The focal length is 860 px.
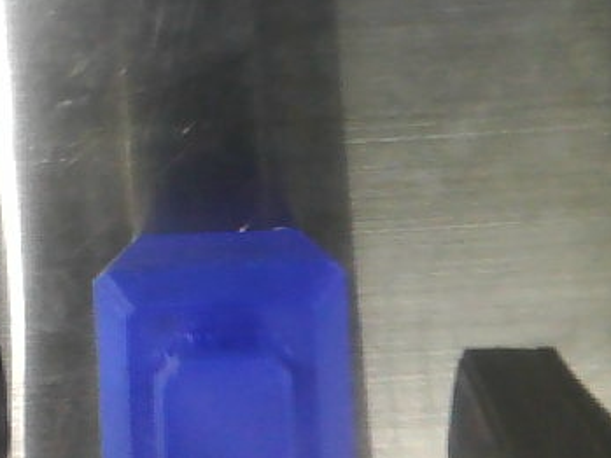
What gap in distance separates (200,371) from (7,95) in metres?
0.11

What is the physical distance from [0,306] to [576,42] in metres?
0.16

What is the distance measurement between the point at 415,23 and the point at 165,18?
0.06 meters

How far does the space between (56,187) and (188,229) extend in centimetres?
3.4

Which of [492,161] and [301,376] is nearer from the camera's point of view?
[301,376]

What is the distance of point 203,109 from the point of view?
21.3 cm

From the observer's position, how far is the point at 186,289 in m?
0.15

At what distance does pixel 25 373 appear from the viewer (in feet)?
0.70

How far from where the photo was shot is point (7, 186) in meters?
0.21

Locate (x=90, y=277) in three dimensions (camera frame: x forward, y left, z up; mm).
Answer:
(213, 54, -12)

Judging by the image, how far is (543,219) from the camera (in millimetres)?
225

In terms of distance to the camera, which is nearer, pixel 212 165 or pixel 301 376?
pixel 301 376

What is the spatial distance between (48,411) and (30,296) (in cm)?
3.0

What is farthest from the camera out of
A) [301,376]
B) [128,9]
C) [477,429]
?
[128,9]

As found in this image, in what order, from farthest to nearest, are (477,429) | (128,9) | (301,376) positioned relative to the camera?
(128,9)
(301,376)
(477,429)

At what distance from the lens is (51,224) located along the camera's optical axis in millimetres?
210

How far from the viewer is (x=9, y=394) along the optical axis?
21.4 cm

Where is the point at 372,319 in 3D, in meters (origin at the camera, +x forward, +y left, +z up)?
(0.222, -0.017, -0.023)

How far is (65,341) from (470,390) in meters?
0.13

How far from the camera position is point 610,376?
231 millimetres

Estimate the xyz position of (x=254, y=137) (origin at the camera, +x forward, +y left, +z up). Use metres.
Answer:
(0.215, 0.013, 0.023)

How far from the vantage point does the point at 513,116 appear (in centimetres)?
22.3

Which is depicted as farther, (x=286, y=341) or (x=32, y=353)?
(x=32, y=353)
